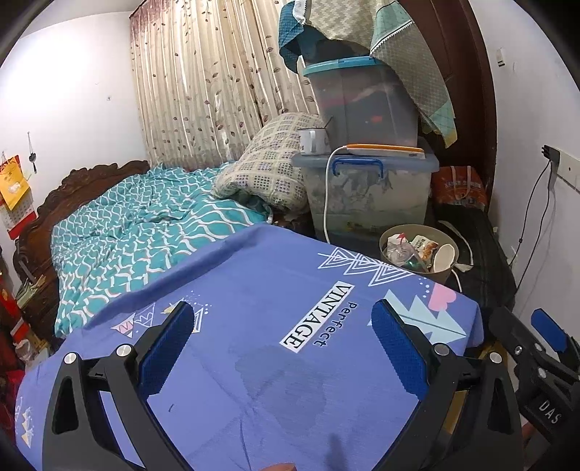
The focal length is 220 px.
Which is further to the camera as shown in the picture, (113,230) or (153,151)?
(153,151)

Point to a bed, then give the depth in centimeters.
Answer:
(145, 224), 105.2 centimeters

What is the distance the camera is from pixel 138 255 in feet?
2.485

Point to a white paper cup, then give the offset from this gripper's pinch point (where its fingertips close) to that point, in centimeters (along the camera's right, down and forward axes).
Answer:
(444, 257), offset (37.5, -0.2, 29.0)

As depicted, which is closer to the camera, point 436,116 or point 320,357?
point 320,357

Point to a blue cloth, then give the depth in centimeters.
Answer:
(276, 304), 40.2 centimeters

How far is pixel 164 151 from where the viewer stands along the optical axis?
6.364ft

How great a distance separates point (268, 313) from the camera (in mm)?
384

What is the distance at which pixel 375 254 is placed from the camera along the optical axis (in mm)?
743

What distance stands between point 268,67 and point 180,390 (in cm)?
156.3

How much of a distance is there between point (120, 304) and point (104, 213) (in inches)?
56.06

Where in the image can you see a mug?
[312,141]

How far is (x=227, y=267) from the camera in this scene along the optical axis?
1.831 ft

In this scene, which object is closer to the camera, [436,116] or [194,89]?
[436,116]

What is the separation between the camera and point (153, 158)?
203.5 cm

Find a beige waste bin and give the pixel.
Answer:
(442, 237)

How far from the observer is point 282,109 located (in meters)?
1.227

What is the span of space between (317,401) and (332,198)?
1.952ft

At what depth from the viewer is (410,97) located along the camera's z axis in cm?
43.5

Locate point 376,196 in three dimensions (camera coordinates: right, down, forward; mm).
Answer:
(278, -140, 622)

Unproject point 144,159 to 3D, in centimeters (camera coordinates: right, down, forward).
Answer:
(-156.1, -94.1, 201.1)

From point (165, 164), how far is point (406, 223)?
7.544ft
